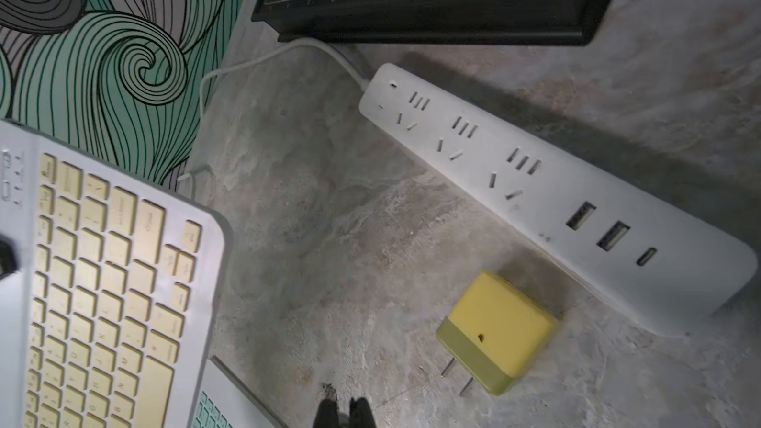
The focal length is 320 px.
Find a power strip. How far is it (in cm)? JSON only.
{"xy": [663, 266], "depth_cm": 12.4}
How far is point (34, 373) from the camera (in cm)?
20.8
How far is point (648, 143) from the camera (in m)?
0.152
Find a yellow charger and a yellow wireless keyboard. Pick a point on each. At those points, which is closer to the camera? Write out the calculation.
Yellow charger: pixel (498, 328), depth ~ 15.9 cm
Yellow wireless keyboard: pixel (98, 321), depth ~ 18.7 cm
Depths: 15.9 < 18.7
Closer to the camera: yellow charger
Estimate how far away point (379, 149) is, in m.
0.267
